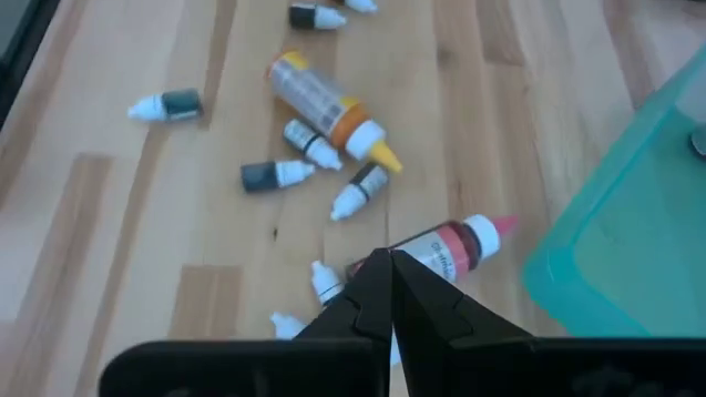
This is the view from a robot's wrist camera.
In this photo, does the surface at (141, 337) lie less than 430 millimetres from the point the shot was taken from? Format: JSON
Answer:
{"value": true}
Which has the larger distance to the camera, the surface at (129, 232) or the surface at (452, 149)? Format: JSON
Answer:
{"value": "surface at (452, 149)"}
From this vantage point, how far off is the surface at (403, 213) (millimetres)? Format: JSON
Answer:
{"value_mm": 256}
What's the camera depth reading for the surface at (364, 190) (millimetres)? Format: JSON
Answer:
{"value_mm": 241}
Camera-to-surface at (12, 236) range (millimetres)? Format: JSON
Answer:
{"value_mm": 226}
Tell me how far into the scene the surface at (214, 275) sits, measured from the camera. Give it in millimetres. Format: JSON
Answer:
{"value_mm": 229}
